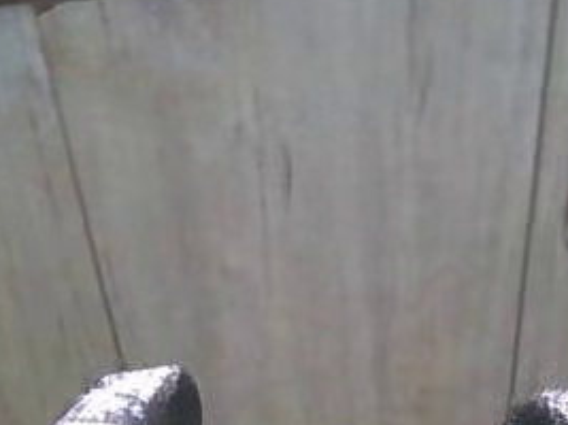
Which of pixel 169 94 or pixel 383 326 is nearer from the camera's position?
pixel 169 94

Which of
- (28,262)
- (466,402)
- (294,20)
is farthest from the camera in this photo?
(466,402)

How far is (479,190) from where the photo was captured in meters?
0.76

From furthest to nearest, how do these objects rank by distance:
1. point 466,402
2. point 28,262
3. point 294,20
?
point 466,402 > point 28,262 > point 294,20

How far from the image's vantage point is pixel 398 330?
2.736ft

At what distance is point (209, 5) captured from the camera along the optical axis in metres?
0.66

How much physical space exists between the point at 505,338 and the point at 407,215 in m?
0.18

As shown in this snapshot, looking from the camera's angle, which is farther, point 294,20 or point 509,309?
point 509,309

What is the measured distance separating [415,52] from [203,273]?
10.49 inches

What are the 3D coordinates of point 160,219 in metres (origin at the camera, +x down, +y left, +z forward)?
(0.008, 0.106, 0.751)

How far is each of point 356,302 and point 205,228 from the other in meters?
0.16

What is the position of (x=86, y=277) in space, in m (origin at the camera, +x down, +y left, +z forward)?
(0.059, 0.177, 0.777)

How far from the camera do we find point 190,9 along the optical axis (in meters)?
0.66

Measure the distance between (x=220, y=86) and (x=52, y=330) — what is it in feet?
0.95

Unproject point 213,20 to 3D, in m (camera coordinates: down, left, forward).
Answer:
(-0.140, 0.052, 0.665)

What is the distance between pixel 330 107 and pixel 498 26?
0.463 feet

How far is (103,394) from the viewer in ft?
0.27

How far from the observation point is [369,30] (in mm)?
676

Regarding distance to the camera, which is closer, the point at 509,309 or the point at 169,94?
the point at 169,94

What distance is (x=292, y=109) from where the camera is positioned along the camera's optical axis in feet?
2.31

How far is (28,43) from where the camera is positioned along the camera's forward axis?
666mm

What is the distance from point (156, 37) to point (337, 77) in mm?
141

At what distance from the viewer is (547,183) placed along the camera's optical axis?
758mm
